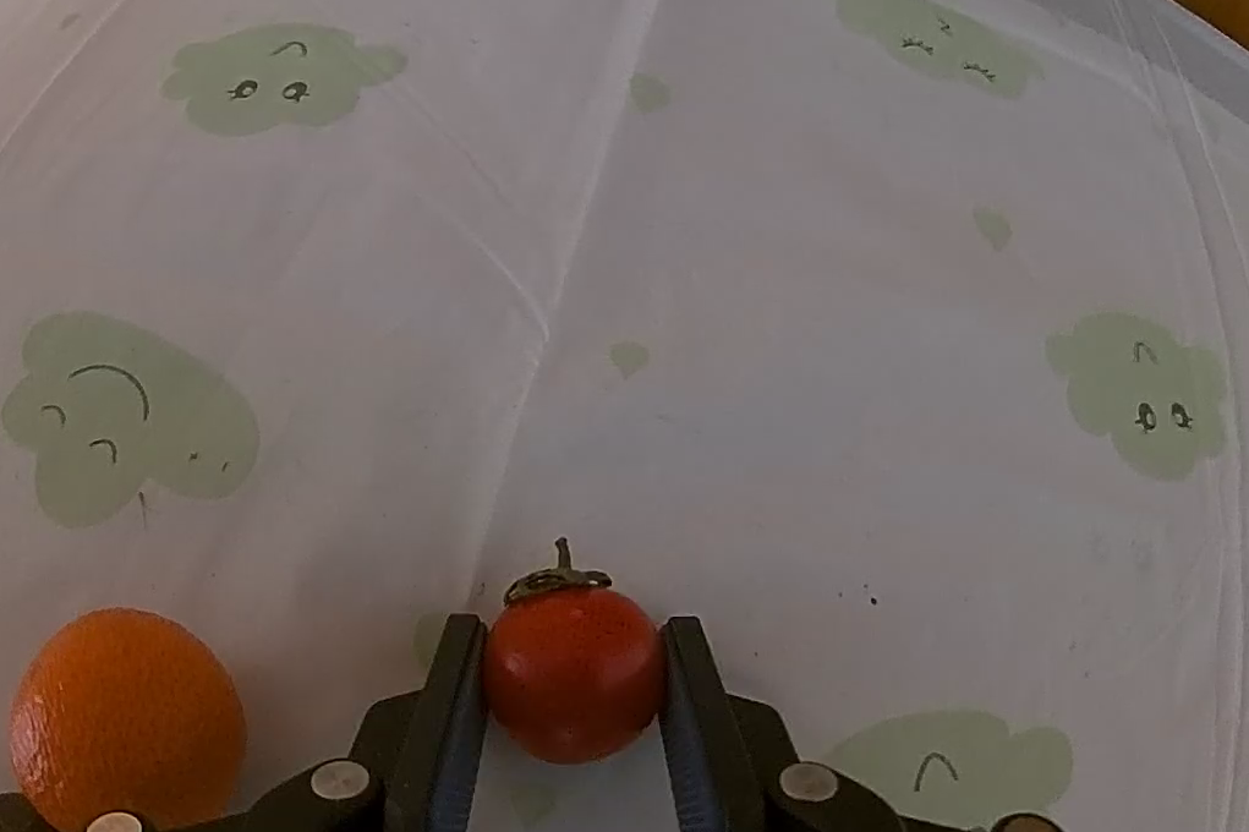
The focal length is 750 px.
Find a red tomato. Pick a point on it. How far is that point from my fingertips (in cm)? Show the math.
Where the fingertips would meet: at (577, 645), depth: about 12.9 cm
Red tomato: at (573, 677), depth: about 10.6 cm
Ahead = object depth - fingertip depth = 10.6 - 12.9 = -2.3 cm
Right of the fingertips: about -0.1 cm
Down from the fingertips: about -0.2 cm
Distance = sqrt(ahead^2 + right^2 + down^2) = sqrt((-2.3)^2 + (-0.1)^2 + (-0.2)^2) = 2.3 cm
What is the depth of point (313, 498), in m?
0.132
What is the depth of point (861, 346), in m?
0.149
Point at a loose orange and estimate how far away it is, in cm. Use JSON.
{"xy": [130, 717], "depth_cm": 8.7}
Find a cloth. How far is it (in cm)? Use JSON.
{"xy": [711, 196], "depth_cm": 16.0}
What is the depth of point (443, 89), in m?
0.169
